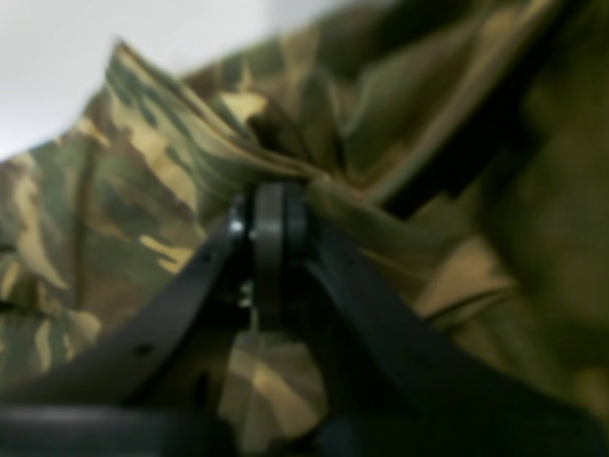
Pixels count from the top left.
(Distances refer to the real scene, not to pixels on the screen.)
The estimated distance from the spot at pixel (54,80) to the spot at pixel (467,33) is 24.1cm.
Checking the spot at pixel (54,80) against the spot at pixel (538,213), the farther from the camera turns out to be the spot at pixel (54,80).
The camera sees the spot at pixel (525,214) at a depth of 11.3cm.
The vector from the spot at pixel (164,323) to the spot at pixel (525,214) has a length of 10.9cm.
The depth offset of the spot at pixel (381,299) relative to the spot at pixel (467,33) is -4.9cm.
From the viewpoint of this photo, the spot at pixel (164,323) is 6.2cm away.
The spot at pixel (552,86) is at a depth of 11.3cm.
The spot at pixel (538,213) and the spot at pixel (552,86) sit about 4.0cm from each other.
